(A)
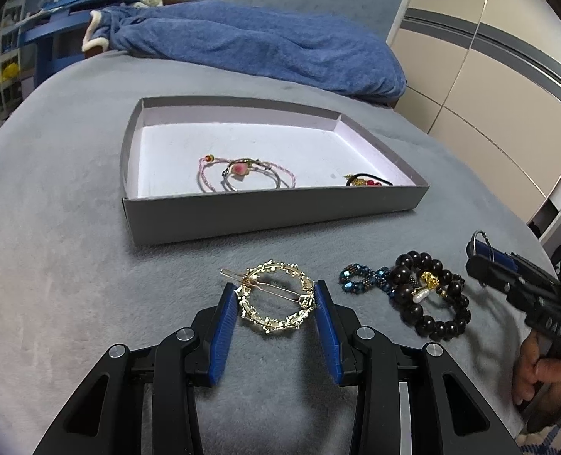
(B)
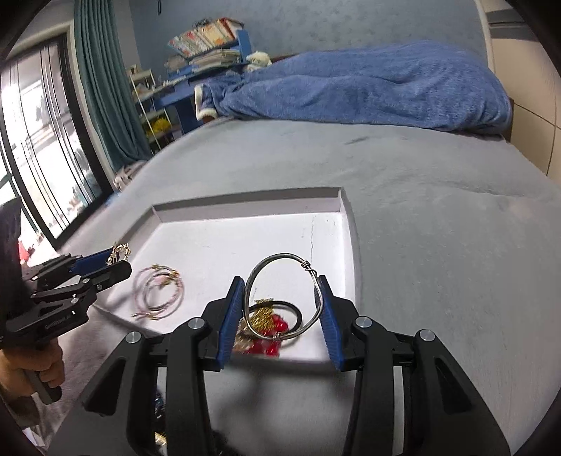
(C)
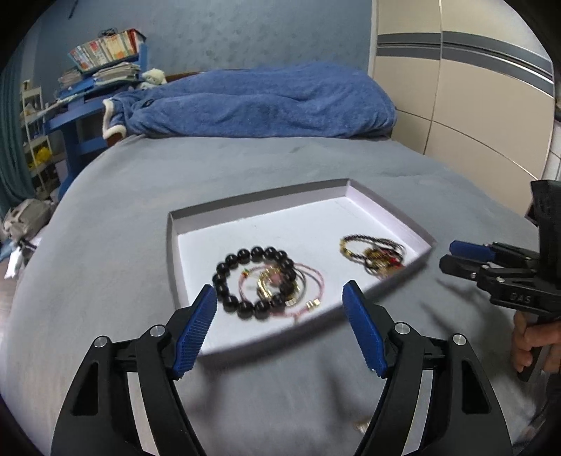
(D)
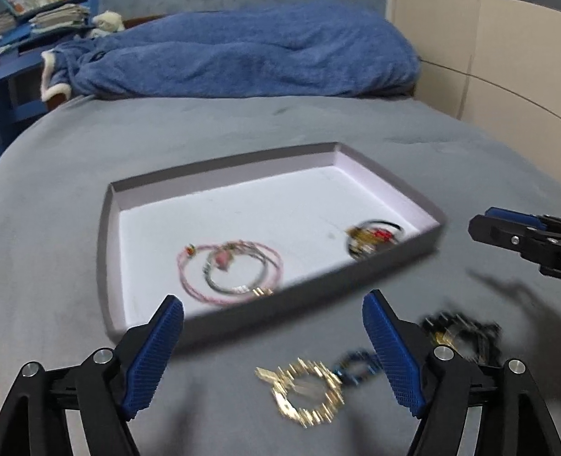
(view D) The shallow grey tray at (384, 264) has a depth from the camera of 21.3 cm.
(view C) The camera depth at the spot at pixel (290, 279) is 19.4 cm.
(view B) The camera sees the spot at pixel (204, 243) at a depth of 26.1 cm.
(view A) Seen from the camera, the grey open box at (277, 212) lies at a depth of 14.8 cm.
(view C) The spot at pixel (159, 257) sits 22.6 cm from the camera.
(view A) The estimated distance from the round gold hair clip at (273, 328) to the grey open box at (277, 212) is 7.1 cm.
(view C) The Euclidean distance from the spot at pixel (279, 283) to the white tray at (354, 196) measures 23.0 cm.
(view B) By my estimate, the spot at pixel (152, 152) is 177.9 cm from the camera.
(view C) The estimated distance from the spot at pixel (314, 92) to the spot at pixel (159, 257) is 100.7 cm.
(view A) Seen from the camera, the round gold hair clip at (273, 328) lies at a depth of 10.8 cm.
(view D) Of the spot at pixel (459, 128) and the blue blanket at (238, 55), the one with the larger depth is the blue blanket at (238, 55).
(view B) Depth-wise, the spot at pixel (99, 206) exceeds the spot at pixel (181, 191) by 112.3 cm.
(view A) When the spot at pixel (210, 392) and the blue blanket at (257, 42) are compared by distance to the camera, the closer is the spot at pixel (210, 392).
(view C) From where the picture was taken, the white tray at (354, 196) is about 35.0 cm away.
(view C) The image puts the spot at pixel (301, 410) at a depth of 11.4 cm.
